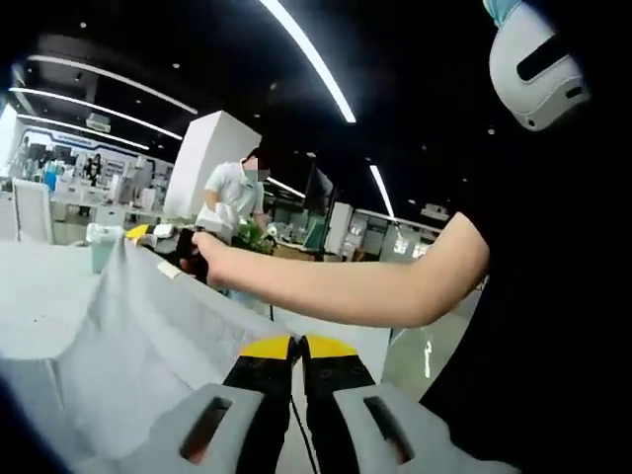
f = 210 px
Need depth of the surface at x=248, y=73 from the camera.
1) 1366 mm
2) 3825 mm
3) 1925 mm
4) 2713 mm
3) 1925 mm
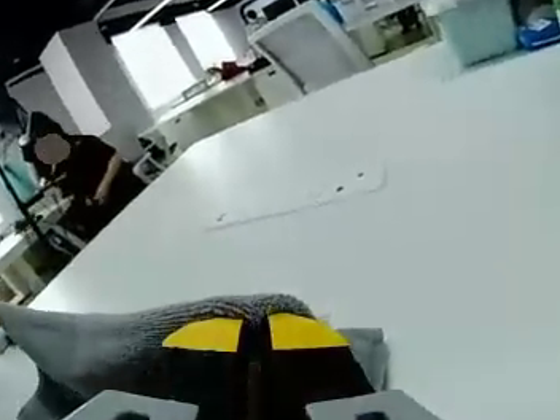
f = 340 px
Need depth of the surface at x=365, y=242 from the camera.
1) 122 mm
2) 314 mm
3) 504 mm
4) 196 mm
2) 314 mm
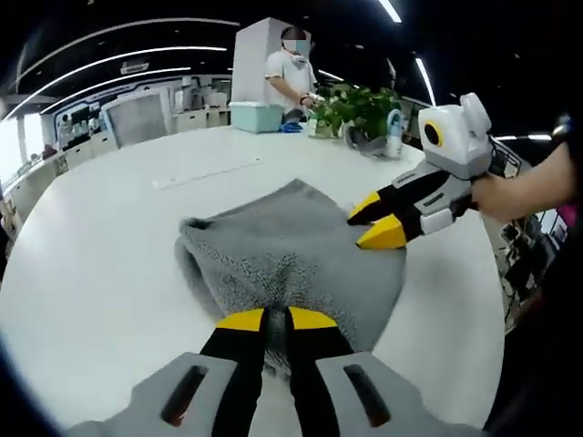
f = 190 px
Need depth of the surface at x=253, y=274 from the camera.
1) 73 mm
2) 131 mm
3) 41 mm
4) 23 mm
2) 131 mm
